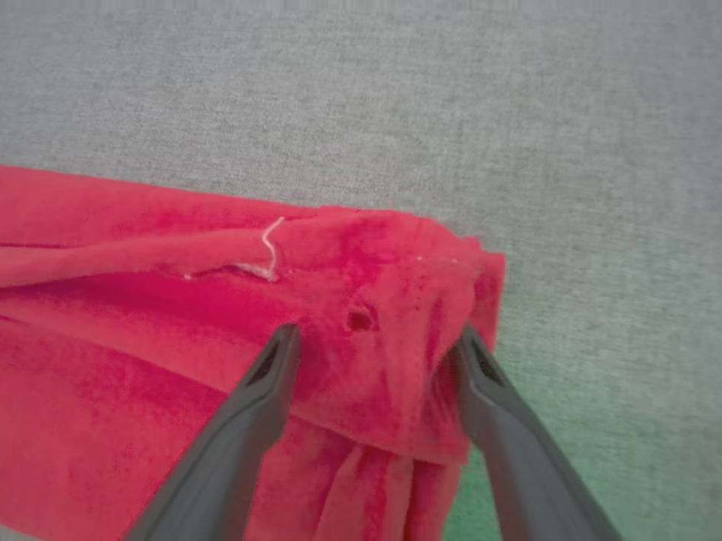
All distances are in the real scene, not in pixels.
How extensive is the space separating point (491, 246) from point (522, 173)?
0.03 metres

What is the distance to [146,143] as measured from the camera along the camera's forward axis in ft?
0.48

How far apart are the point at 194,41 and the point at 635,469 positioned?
227mm

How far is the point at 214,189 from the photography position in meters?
0.14

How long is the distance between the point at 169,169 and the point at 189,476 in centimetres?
11.8

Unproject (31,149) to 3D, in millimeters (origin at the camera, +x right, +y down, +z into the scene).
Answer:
(-140, -51, 154)

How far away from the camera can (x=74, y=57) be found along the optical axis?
0.17m

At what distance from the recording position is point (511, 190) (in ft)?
0.41

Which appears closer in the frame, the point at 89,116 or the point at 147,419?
the point at 147,419

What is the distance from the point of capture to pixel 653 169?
0.12 m

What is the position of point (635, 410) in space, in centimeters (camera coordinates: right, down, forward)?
(7.8, 4.0, 10.3)

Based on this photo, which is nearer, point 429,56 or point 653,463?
point 653,463

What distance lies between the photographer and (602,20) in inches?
5.61

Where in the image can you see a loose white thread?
[272,244]

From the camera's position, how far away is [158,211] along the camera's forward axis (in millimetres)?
129

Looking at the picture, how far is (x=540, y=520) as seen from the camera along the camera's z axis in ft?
0.18

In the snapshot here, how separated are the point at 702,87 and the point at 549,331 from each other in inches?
4.42
